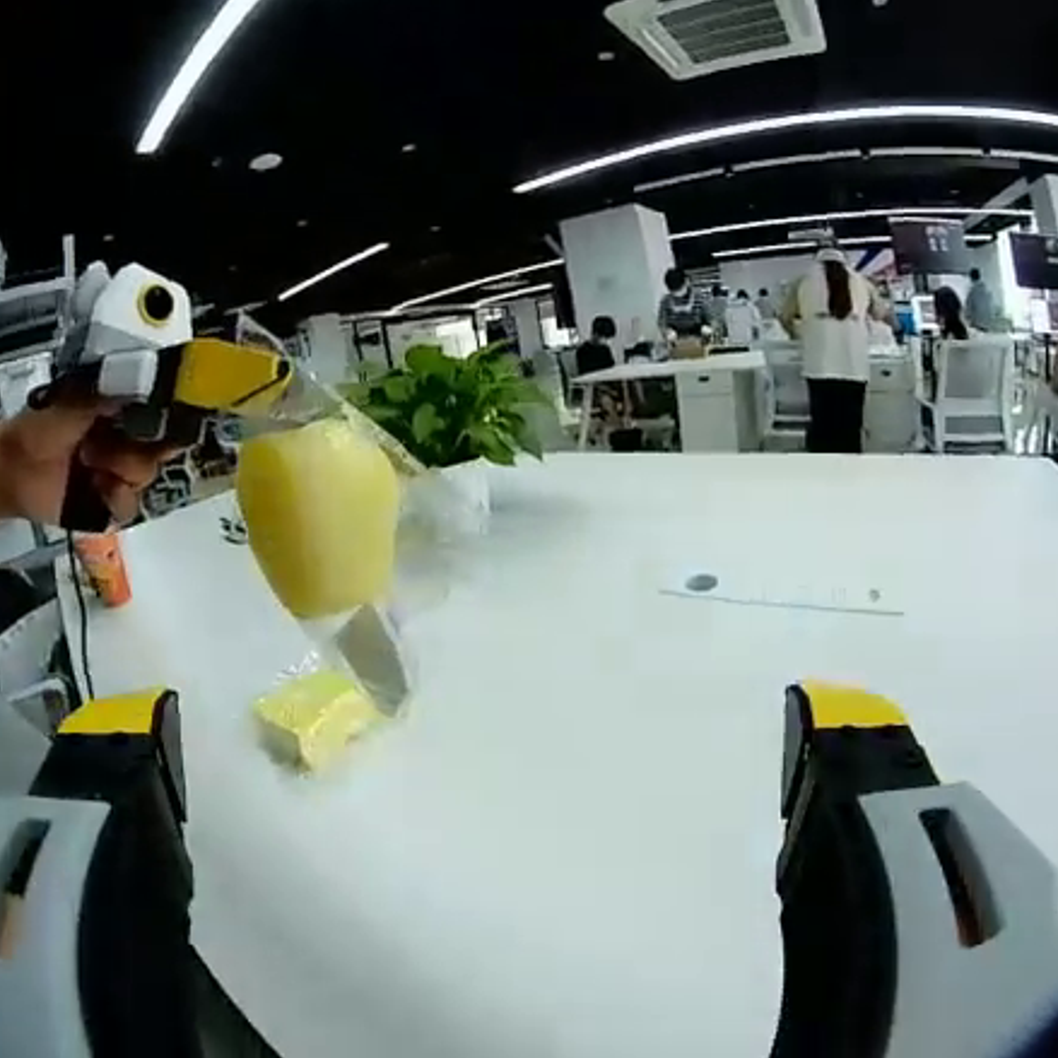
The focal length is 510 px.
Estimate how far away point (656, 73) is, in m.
2.356
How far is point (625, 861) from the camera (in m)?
0.235
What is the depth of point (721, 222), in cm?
553.4
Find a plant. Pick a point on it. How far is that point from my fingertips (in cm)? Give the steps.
Where the fingertips would meet: pixel (525, 679), depth ≈ 12.8 cm
Plant: pixel (449, 408), depth ≈ 78.2 cm
Ahead = object depth − fingertip depth = 78.2 − 12.8 = 65.4 cm
Right of the fingertips ≈ -6.4 cm
Down from the fingertips ≈ -15.5 cm
Total distance = √(ahead² + right² + down²) = √(65.4² + (-6.4)² + (-15.5)²) = 67.5 cm
